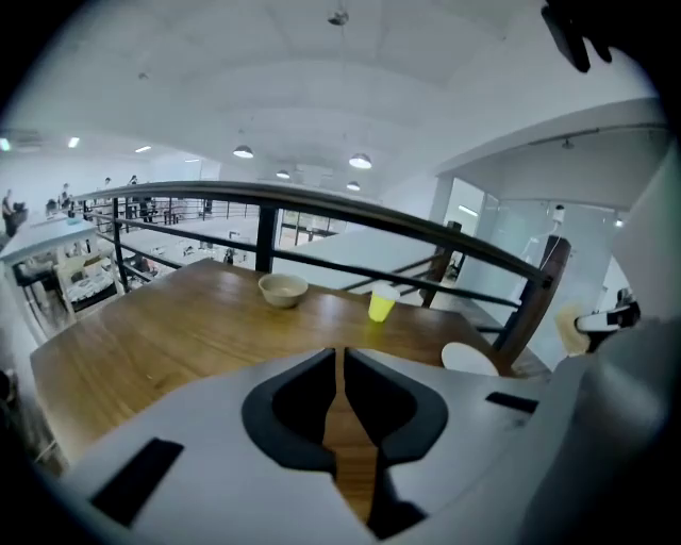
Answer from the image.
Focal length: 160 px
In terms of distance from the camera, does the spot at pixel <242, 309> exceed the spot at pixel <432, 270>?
no
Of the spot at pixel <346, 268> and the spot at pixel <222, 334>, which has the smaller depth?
the spot at pixel <222, 334>
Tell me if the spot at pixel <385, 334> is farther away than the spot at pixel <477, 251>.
no
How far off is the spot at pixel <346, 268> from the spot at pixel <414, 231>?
29 cm
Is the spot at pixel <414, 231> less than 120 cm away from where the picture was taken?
yes
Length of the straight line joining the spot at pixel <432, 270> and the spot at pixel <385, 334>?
225 cm
